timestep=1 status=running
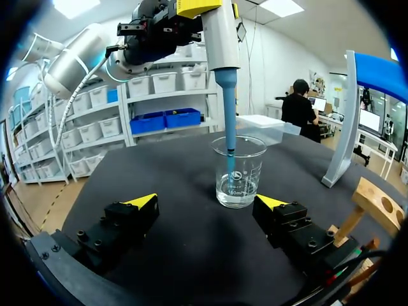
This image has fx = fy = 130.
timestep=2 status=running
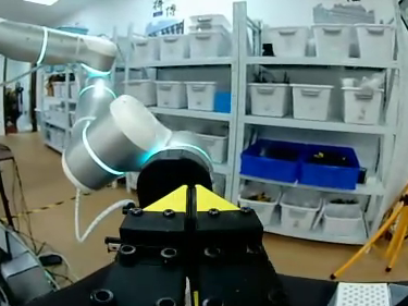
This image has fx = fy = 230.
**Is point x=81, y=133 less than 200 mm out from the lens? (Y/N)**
N.

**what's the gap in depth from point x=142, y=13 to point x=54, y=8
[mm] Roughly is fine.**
It's 622 mm farther away.

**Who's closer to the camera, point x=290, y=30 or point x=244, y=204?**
Point x=290, y=30, I think.

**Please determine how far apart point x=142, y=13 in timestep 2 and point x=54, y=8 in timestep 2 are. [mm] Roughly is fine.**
My estimate is 2391 mm.

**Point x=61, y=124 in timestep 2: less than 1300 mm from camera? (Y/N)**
N.

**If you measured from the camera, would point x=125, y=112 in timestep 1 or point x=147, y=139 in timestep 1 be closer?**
Point x=125, y=112 in timestep 1, by the look of it.

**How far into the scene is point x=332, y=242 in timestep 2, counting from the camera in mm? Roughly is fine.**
1561 mm, roughly.

